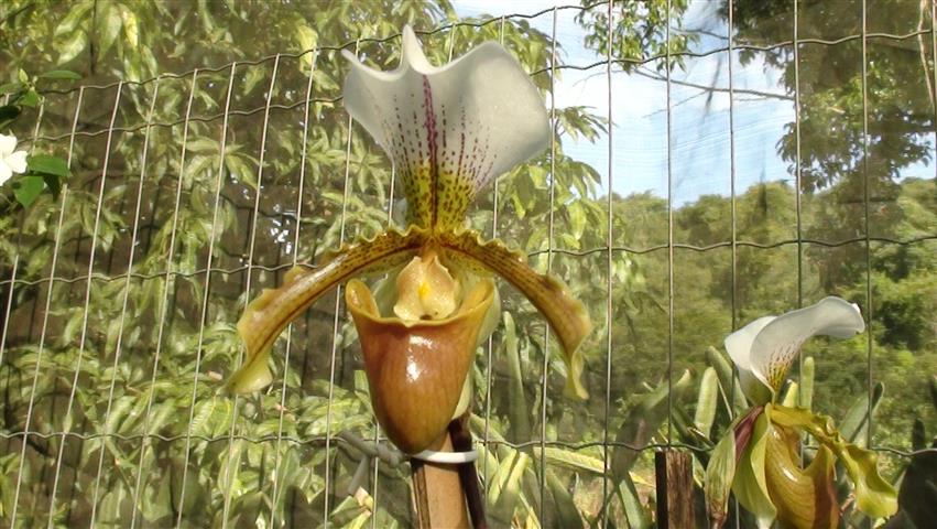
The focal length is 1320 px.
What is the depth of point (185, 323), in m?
0.602
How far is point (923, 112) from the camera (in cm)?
49.7
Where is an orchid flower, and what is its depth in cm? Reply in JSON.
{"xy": [434, 241], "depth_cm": 34.4}
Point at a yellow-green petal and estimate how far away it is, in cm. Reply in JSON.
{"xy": [307, 292], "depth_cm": 34.6}
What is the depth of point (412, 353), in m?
0.309
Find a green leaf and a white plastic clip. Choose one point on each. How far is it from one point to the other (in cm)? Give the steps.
Green leaf: at (515, 384), depth ≈ 52.1 cm
White plastic clip: at (446, 456), depth ≈ 30.5 cm
Gap in the image plane ≈ 2.4 cm
Depth gap = 52.1 - 30.5 = 21.6 cm
Straight-line distance = sqrt(gap in the image plane^2 + depth gap^2) = sqrt(2.4^2 + 21.6^2) = 21.7 cm
